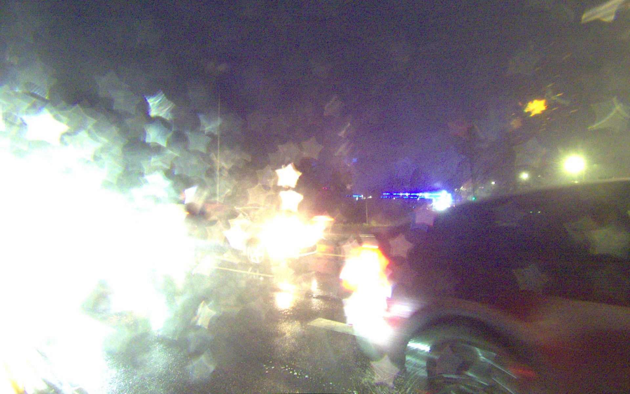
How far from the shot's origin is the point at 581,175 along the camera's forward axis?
76.8 inches

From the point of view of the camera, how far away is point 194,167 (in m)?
52.0

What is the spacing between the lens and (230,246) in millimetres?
8279

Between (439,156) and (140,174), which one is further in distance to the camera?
(140,174)

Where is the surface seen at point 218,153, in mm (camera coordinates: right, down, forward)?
(-5562, -2498, 19879)

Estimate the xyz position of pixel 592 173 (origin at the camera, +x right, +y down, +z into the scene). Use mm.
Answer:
(1945, -152, 2257)

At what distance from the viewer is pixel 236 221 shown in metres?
8.11

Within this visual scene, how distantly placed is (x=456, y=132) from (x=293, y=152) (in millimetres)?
20745

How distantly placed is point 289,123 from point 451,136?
32.6 metres

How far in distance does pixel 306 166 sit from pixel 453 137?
18.5 meters

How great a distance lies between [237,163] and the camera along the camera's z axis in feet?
167

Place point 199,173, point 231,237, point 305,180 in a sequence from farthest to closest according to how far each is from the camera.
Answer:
point 199,173, point 305,180, point 231,237

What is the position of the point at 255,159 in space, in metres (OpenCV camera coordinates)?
(-8.53, -5.51, 51.33)

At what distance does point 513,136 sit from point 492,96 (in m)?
47.2

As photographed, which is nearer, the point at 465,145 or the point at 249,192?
the point at 465,145

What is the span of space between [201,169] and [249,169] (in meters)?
11.8

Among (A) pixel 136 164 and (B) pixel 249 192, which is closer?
(B) pixel 249 192

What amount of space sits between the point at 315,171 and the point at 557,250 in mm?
41509

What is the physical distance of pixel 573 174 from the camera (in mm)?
2077

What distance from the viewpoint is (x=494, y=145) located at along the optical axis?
28727 millimetres

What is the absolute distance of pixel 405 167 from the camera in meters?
61.5

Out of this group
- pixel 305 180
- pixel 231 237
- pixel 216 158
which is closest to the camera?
pixel 231 237

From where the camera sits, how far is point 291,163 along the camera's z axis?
44.5 m
